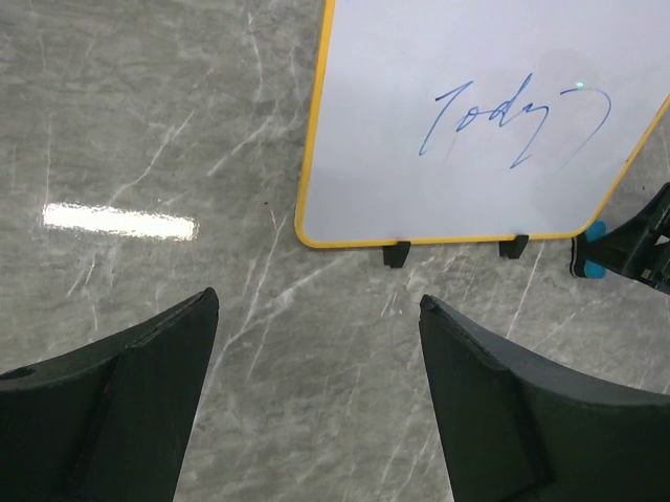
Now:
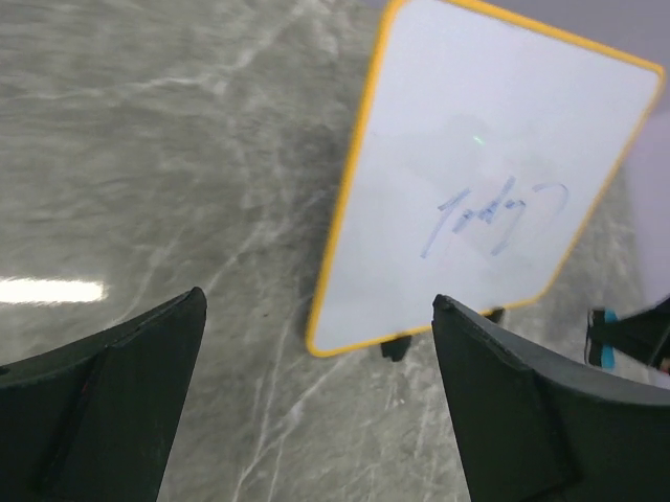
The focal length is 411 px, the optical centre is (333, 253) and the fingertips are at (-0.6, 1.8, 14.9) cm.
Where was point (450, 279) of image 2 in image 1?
[456, 191]
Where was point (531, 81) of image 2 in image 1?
out of view
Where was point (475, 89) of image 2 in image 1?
out of view
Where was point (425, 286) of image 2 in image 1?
[425, 191]
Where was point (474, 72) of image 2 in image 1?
out of view
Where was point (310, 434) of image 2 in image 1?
[298, 320]
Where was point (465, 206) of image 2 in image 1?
[470, 101]
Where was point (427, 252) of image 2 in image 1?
[424, 149]
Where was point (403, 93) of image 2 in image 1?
out of view
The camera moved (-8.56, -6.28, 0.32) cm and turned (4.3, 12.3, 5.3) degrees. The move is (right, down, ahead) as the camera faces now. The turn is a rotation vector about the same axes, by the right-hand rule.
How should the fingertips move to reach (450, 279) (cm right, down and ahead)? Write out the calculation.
Same point in image 1: (456, 191)
Lens distortion: small
Without the rotation = (456, 191) rotated by (-4.3, -12.3, -5.3) degrees = (359, 217)
Shift in x = 359 - 450 = -91 px
Pixels from centre = 359 - 333 = 26 px
Depth = (focal length * move right - pixels from centre * move ahead) / shift = (411 * (-8.56) - 26 * 0.32) / (-91) = (-3518.16 - 8.32) / (-91) = -3526.48 / (-91) = 38.8 cm
Right of the camera = (x - centre x) * depth / focal length = (450 - 333) * 38.8 / 411 = 11.0 cm
Down from the camera = (y - centre y) * depth / focal length = (279 - 253) * 38.8 / 411 = 2.5 cm
From the fingertips = (right, down, depth) - fingertips = (11.0, 2.5, 38.8) - (-0.6, 1.8, 14.9) = (11.6, 0.7, 23.9) cm
Between the fingers? no
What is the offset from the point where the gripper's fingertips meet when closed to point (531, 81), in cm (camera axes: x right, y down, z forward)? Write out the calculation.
Same point in image 1: out of view, so can't triangulate
Depth by eye: about 30.4 cm
Right of the camera: about 14.8 cm
Down from the camera: about -12.9 cm
From the fingertips = (right, down, depth) - fingertips = (14.8, -12.9, 30.4) - (-0.6, 1.8, 14.9) = (15.4, -14.7, 15.5) cm
Between the fingers? no
